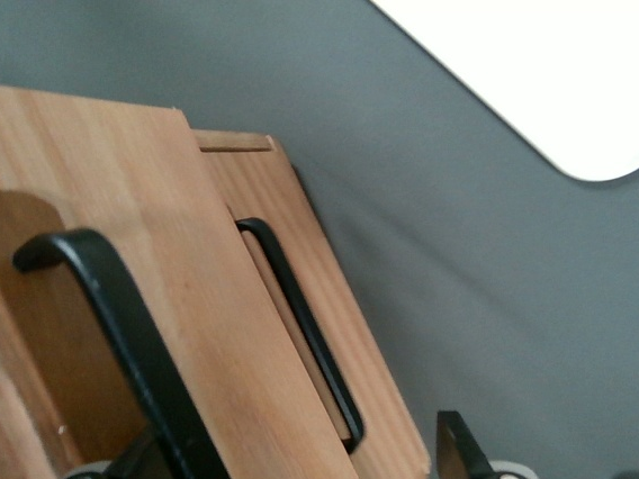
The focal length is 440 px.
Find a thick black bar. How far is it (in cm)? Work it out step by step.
Position in the image: (254, 225)
Edge pixels: (250, 218), (359, 442)
Span in the image = √((359 − 250)² + (442 − 218)²) = 249 px
Actual span ≈ 15.6 cm
Depth = focal length × actual span / span in the image = 440 × 15.6 / 249 = 27.6 cm
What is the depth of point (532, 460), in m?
0.362
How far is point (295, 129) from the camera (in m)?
0.386
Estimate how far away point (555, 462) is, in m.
0.354
